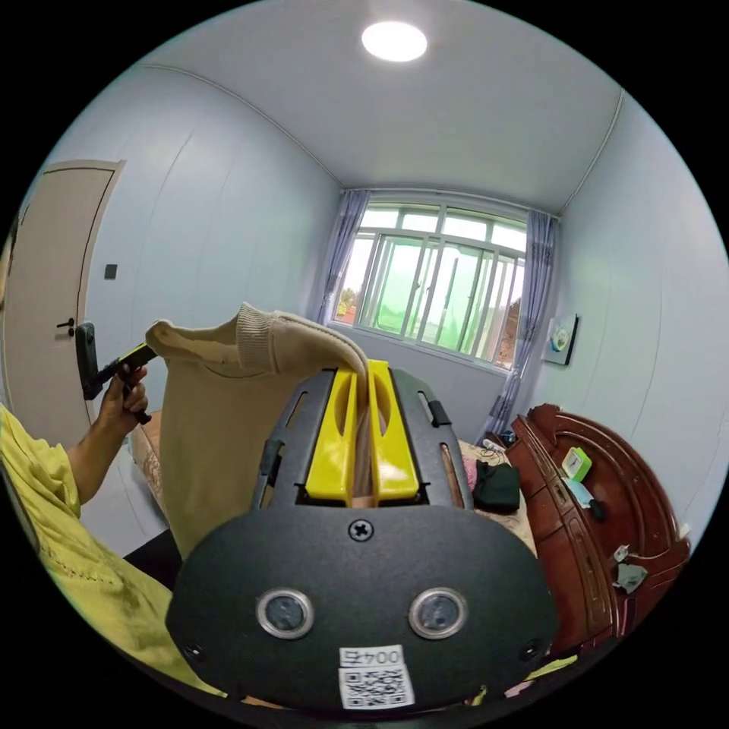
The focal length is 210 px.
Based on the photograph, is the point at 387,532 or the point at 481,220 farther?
the point at 481,220

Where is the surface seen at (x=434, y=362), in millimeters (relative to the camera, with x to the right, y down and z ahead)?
(968, -108, 2662)

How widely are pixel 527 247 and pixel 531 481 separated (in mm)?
2688

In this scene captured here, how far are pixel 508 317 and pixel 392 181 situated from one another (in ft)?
8.237

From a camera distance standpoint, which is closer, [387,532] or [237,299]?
[387,532]

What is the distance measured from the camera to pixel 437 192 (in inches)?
89.06

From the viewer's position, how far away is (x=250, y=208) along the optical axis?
66.24 inches

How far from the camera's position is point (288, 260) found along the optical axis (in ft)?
8.004

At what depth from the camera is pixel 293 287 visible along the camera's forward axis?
8.842 ft

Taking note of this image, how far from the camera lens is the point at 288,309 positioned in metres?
2.693

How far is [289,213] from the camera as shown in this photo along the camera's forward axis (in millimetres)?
2124

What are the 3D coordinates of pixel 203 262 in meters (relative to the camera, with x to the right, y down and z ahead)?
(-1.479, -1.022, 1.521)

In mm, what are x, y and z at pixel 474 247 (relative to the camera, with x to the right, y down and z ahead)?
(1574, -1708, 2399)

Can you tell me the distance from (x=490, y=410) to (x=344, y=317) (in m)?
2.484

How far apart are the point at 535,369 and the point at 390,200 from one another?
3.114 m

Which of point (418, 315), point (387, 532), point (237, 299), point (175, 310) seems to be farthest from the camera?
point (418, 315)

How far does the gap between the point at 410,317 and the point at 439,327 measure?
43.3cm

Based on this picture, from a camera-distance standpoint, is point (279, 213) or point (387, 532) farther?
point (279, 213)

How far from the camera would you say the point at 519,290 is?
2250 mm

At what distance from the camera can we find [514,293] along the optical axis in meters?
2.288

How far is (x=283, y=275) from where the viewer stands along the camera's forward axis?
2.467 meters

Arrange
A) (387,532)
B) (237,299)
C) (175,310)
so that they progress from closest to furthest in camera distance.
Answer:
(387,532) → (175,310) → (237,299)

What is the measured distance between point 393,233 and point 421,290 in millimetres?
955
